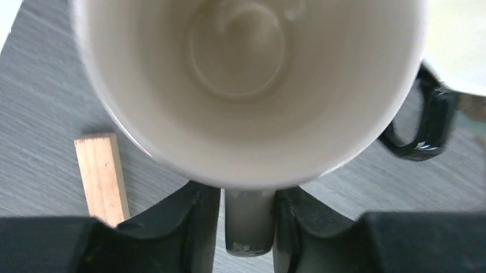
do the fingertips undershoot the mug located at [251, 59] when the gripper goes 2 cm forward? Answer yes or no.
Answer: Yes
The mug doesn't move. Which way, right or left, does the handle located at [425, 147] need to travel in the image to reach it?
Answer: left
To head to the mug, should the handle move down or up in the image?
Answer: up
